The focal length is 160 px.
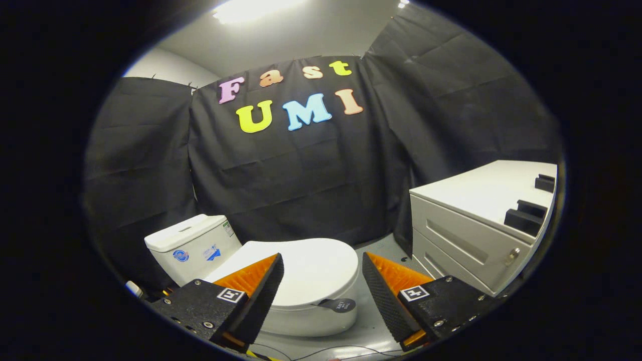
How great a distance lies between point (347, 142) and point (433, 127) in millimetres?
613

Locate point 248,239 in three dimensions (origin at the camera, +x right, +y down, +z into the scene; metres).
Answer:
(-0.586, 0.453, 1.089)

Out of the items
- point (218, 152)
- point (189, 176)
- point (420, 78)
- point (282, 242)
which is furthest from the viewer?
point (218, 152)

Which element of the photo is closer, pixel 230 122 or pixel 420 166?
pixel 420 166

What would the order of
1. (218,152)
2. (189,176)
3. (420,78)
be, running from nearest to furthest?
(420,78) < (189,176) < (218,152)

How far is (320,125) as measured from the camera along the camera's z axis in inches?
44.56

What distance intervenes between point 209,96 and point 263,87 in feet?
1.78

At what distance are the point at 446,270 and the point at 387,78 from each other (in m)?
1.30

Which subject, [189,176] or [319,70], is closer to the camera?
[189,176]

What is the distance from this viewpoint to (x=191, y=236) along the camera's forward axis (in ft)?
1.20

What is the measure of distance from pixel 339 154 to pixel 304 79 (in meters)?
0.82

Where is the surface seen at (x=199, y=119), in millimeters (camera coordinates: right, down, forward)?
(-1082, -667, 970)

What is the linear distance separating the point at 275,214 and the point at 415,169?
1014mm

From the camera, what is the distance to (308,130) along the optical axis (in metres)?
1.13

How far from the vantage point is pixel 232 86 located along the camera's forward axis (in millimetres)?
1053

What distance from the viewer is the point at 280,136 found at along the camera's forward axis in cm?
112.3

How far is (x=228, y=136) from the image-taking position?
3.477 feet

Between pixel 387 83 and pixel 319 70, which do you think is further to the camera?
pixel 319 70

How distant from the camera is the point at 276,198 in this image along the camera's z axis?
1.13m

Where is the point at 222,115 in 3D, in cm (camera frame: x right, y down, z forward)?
(-86.2, -68.9, 104.3)

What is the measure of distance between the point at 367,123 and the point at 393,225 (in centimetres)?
93.1

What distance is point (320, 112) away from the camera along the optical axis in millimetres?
1121

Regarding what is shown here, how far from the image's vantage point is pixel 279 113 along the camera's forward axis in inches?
43.89
